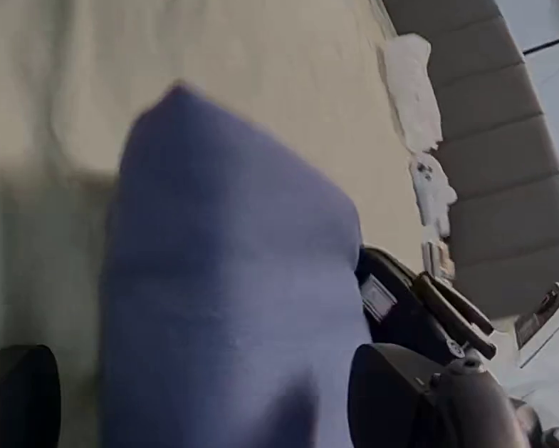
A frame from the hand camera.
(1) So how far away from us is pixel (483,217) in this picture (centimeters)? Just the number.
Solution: 97.1
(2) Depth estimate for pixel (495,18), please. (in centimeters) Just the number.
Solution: 98.2
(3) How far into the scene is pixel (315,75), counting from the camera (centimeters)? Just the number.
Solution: 35.6
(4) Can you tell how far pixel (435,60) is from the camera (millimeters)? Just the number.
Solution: 1066
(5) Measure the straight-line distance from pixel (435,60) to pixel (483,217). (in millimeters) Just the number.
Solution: 463
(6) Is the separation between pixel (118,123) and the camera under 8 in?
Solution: Yes
